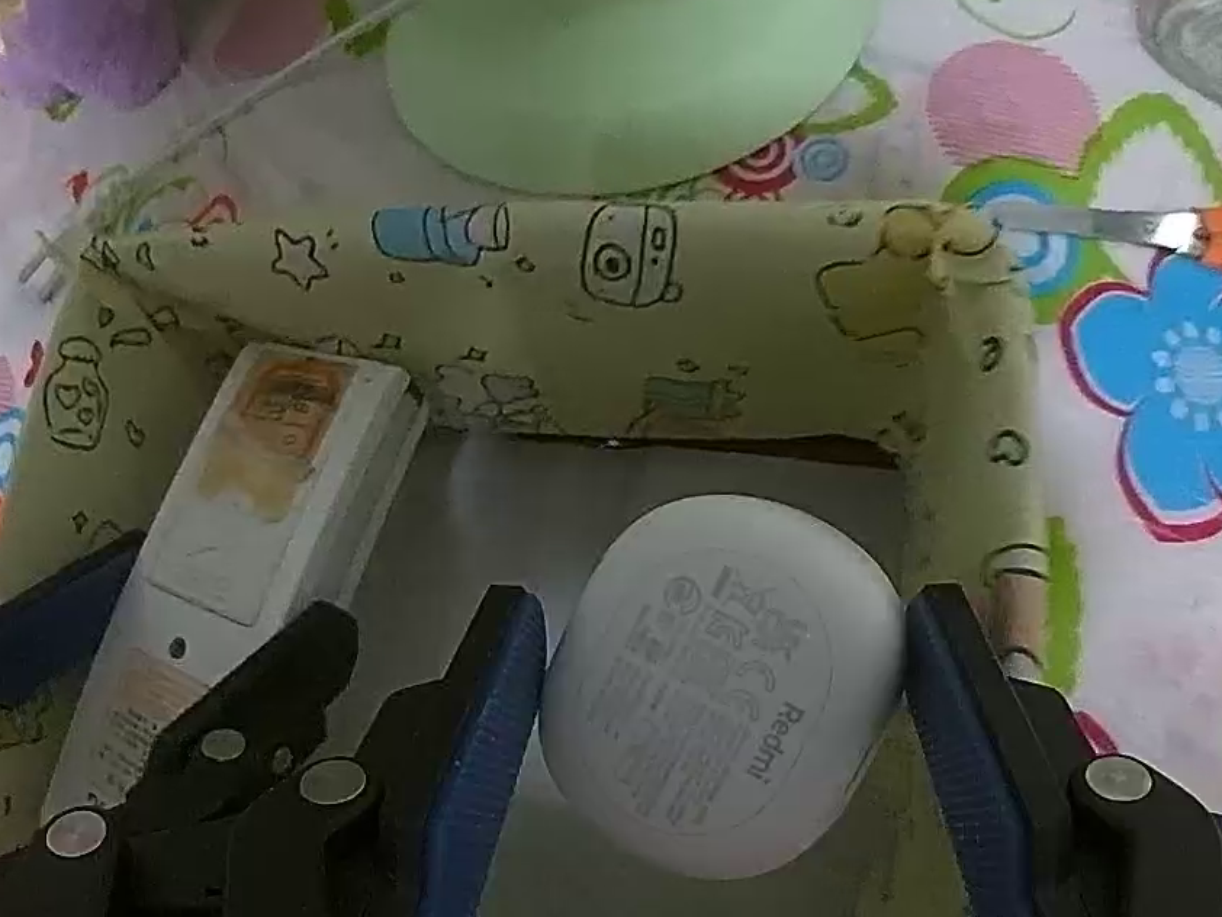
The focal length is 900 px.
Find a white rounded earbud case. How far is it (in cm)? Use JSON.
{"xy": [724, 704], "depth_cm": 10.7}
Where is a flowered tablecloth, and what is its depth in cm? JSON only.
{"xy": [1211, 406], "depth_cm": 22.5}
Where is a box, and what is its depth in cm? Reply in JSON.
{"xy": [529, 261], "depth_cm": 15.1}
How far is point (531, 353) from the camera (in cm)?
17.8
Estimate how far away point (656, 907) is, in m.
0.182
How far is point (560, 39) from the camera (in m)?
0.269
